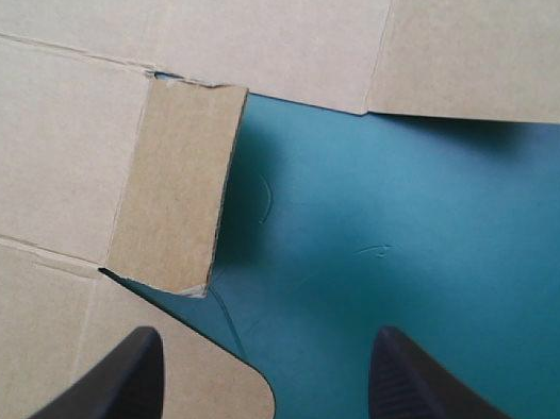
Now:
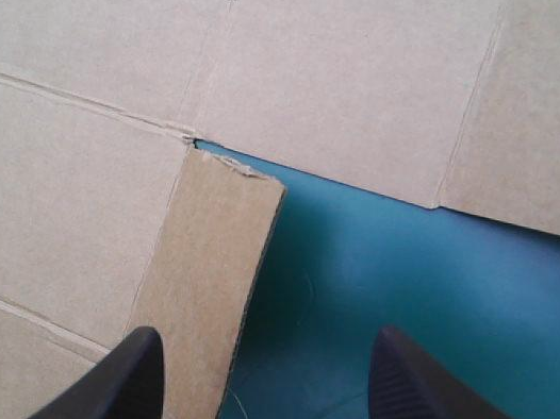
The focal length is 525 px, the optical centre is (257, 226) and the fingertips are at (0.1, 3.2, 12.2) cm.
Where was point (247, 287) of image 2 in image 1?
[224, 170]
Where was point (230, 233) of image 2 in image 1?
[203, 135]
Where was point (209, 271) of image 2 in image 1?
[187, 171]
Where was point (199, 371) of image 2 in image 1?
[188, 247]
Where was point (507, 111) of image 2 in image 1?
[415, 28]
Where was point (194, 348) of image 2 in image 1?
[181, 233]
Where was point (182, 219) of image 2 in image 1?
[154, 139]
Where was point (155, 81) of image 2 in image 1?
[115, 23]
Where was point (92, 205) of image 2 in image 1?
[65, 139]
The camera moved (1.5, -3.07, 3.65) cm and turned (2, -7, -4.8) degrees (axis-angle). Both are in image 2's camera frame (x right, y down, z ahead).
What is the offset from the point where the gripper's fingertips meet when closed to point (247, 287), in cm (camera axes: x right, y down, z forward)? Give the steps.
Match in image 1: (224, 170)
Lens distortion: small
Corrected for the turn = (224, 170) rotated by (-2, 7, 4.8) degrees = (292, 189)
Disparity in y = 189 - 287 = -98 px
Pixels from centre = 189 - 226 = -37 px
Depth = (focal length · move down - pixels from centre · move ahead) / disparity = (525 · (-3.07) - (-37) · 3.65) / (-98) = (-1611.75 - (-135.05)) / (-98) = -1476.7 / (-98) = 15.1 cm
Right of the camera = (x - centre x) · depth / focal length = (247 - 257) · 15.1 / 525 = -0.3 cm
Down from the camera = (y - centre y) · depth / focal length = (287 - 226) · 15.1 / 525 = 1.8 cm
Offset = (right, down, depth) - fingertips = (-0.3, 1.8, 15.1) - (0.1, 3.2, 12.2) = (-0.4, -1.4, 2.9) cm
Is that point where the fingertips would close? no
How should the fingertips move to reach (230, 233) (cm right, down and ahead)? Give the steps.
Match in image 1: (203, 135)
Lens distortion: small
Corrected for the turn = (203, 135) rotated by (-2, 7, 4.8) degrees = (274, 153)
Disparity in y = 153 - 233 = -80 px
Pixels from centre = 153 - 226 = -73 px
Depth = (focal length · move down - pixels from centre · move ahead) / disparity = (525 · (-3.07) - (-73) · 3.65) / (-80) = (-1611.75 - (-266.45)) / (-80) = -1345.3 / (-80) = 16.8 cm
Right of the camera = (x - centre x) · depth / focal length = (230 - 257) · 16.8 / 525 = -0.9 cm
Down from the camera = (y - centre y) · depth / focal length = (233 - 226) · 16.8 / 525 = 0.2 cm
Offset = (right, down, depth) - fingertips = (-0.9, 0.2, 16.8) - (0.1, 3.2, 12.2) = (-1.0, -3.0, 4.6) cm
Is that point where the fingertips would close? no
